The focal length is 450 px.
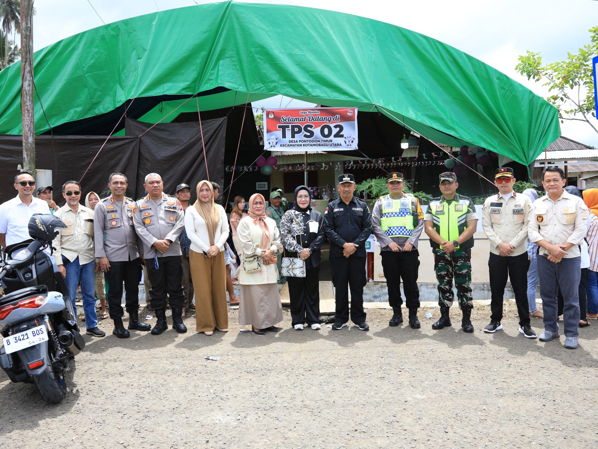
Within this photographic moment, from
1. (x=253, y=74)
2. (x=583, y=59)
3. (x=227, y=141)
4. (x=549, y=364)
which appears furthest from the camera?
(x=227, y=141)

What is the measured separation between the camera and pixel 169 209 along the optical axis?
536 cm

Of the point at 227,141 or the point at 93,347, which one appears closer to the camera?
the point at 93,347

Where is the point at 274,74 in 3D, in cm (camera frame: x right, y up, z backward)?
(-44, 265, -796)

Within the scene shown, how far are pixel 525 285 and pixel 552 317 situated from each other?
42cm

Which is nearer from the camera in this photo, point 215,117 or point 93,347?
point 93,347

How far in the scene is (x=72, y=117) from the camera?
328 inches

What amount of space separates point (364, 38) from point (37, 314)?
735 cm

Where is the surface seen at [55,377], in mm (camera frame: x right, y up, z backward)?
(-1880, -1180, -3431)

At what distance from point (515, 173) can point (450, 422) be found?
27.3 ft

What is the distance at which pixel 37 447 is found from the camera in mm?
2879

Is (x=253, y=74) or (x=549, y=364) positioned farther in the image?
(x=253, y=74)

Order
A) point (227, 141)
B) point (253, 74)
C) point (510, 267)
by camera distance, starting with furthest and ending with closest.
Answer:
point (227, 141) → point (253, 74) → point (510, 267)

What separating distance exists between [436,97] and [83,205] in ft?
22.1

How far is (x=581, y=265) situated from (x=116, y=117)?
8.65 meters

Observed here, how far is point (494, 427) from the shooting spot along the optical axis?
3030 mm

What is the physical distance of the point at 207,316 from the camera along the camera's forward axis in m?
5.34

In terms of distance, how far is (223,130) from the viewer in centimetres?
777

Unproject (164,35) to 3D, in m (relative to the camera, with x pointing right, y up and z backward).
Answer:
(-2.45, 3.45, -8.17)

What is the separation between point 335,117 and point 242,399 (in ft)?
18.7

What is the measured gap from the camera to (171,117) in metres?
9.70

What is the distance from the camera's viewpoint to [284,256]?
553cm

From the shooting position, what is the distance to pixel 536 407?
3311 millimetres
